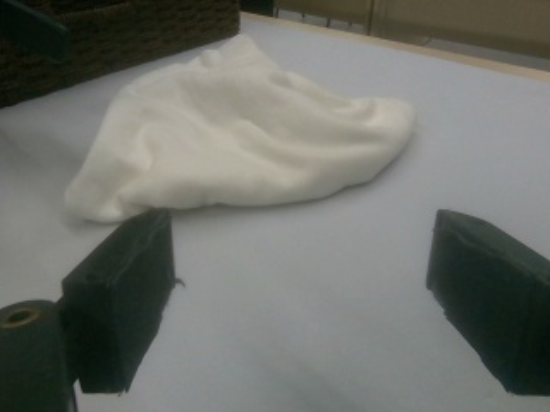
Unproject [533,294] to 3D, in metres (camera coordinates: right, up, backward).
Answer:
(0.045, -0.015, -0.065)

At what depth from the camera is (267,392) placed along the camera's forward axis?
0.134 metres

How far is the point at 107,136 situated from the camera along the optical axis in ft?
0.719

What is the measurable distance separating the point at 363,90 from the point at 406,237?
0.659ft

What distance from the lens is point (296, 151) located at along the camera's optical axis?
22.3 centimetres

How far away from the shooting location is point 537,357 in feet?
0.223

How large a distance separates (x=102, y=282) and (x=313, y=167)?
6.56 inches

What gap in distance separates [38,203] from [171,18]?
28.6 cm

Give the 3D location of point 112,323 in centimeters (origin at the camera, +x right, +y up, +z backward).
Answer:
(-2.9, -2.1, -6.7)

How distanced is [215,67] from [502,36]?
5.085ft

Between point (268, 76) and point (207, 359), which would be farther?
point (268, 76)

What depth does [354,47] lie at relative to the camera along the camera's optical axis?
446 millimetres

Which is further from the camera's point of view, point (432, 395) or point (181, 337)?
point (181, 337)

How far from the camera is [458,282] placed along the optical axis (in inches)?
3.32

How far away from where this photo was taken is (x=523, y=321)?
0.067 meters

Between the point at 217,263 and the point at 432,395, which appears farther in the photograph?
the point at 217,263

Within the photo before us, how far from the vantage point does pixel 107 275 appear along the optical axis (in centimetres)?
6.7
